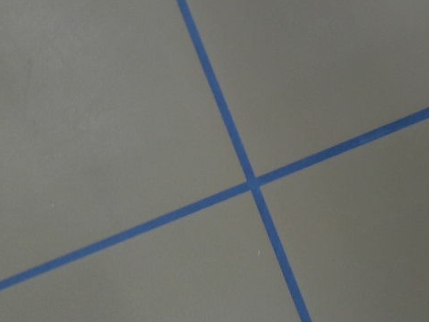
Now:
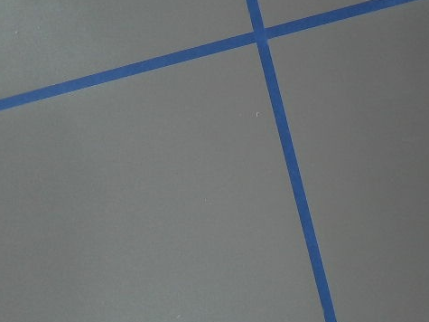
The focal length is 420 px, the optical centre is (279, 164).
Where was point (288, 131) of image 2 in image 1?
[288, 265]
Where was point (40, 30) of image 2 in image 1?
[72, 201]
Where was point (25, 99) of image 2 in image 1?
[66, 260]
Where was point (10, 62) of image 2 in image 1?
[51, 231]
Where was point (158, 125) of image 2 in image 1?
[176, 271]
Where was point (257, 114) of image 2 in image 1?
[259, 252]
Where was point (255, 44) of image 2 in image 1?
[249, 192]
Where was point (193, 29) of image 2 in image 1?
[196, 185]
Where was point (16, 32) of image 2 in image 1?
[54, 205]
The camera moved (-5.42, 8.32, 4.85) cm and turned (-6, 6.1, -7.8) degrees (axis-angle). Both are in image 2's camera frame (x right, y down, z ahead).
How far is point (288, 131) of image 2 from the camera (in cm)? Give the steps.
In image 1: (288, 265)
Lens distortion: small
Corrected for the turn = (288, 265) rotated by (6, -6.1, 7.8) degrees = (233, 217)
Parallax in y = 217 - 131 = 86 px
Pixels from centre = 217 - 164 = 53 px
Depth = (focal length × move down - pixels from centre × move ahead) / parallax = (420 × 8.32 - 53 × 4.85) / 86 = (3494.4 - 257.05) / 86 = 3237.35 / 86 = 37.6 cm
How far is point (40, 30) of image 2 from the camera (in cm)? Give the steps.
In image 1: (72, 201)
Lens distortion: small
Corrected for the turn = (72, 201) rotated by (6, -6.1, 7.8) degrees = (13, 125)
Parallax in y = 125 - 30 = 95 px
Pixels from centre = 125 - 164 = -39 px
Depth = (focal length × move down - pixels from centre × move ahead) / parallax = (420 × 8.32 - (-39) × 4.85) / 95 = (3494.4 - (-189.15)) / 95 = 3683.55 / 95 = 38.8 cm
